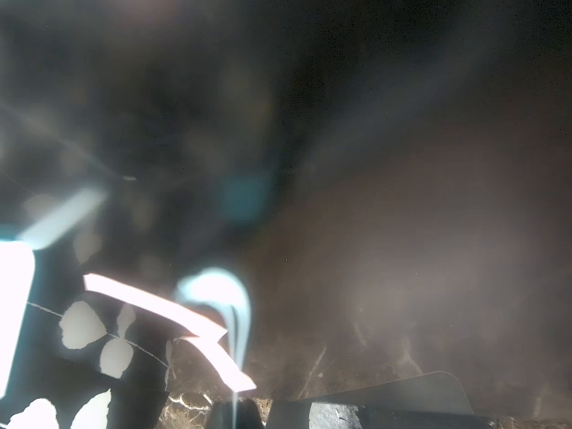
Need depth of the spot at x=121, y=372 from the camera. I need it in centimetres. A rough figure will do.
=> 55 cm.
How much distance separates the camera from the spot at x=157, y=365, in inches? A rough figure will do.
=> 24 in.
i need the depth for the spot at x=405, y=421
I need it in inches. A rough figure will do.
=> 15 in.
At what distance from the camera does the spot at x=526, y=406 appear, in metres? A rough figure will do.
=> 0.34 m.
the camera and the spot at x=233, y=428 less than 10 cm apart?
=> Yes.
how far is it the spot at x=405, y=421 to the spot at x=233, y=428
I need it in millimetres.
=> 379 mm.
